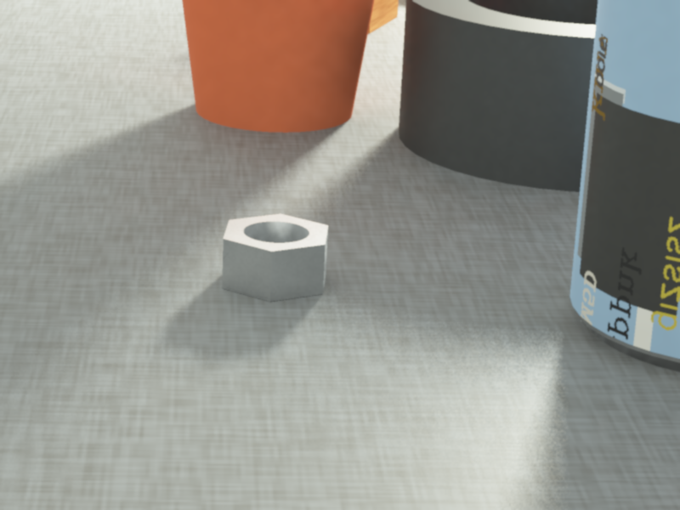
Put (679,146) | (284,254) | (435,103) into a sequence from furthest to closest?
(435,103), (284,254), (679,146)

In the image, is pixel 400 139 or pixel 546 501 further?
pixel 400 139

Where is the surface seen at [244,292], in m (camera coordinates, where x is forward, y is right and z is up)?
(0.441, -0.024, -0.009)

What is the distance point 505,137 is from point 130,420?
8.07 inches

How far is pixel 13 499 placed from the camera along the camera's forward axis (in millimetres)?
335

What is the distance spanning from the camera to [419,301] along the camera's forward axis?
0.443 metres

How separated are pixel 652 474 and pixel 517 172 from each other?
7.70 inches

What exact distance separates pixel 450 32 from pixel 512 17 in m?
0.020

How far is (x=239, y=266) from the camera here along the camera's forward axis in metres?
0.440

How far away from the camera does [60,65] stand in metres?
0.658

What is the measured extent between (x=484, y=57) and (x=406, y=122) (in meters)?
0.048

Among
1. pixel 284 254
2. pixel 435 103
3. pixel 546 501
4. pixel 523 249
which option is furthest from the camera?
pixel 435 103

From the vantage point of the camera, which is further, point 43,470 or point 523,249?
point 523,249

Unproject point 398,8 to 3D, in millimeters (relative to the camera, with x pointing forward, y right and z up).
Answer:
(784, 26, 110)

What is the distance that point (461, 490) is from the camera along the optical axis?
34.7 cm

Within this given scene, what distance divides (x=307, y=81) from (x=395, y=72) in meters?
0.099

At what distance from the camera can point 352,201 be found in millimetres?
519

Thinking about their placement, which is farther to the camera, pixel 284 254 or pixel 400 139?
pixel 400 139

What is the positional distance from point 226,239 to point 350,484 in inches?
4.33

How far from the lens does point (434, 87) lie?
552 mm

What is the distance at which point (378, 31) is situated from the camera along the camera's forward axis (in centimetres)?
73.8

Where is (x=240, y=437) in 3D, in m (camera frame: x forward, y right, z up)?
(0.365, -0.021, -0.038)

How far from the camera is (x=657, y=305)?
0.402 metres
